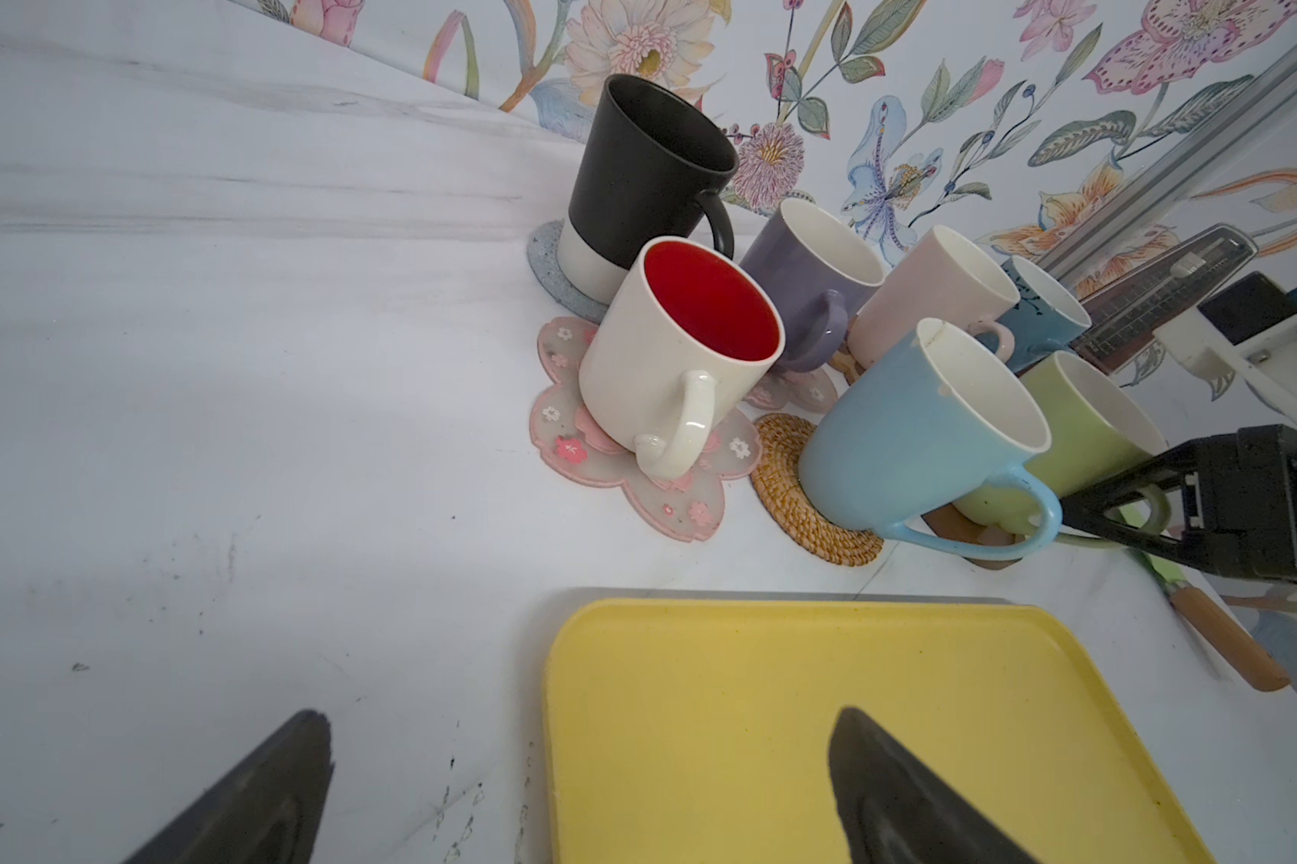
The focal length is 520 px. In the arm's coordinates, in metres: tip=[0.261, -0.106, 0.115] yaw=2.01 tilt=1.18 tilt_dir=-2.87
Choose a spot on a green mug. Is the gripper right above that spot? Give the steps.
Green mug: at (1080, 431)
Where the gripper would land: (454, 815)
Gap right in the image ≈ 0.332 m
Gap up in the image ≈ 0.179 m
Image right, in the arm's axes = (cos(yaw), sin(yaw)) = (cos(2.01), sin(2.01)) = (-0.425, 0.905)
Image up, in the arm's axes = (-sin(yaw), cos(yaw)) = (-0.905, -0.425)
Move = gap right × image right + gap up × image up = 0.332 × (-0.425, 0.905) + 0.179 × (-0.905, -0.425) = (-0.303, 0.224) m
Target = tip + move = (0.261, -0.106) + (-0.303, 0.224) = (-0.042, 0.118) m
Distance to move = √((-0.303)² + 0.224²) = 0.377 m
Lined up (within 0.02 m)? 0.377 ≥ 0.02, so no
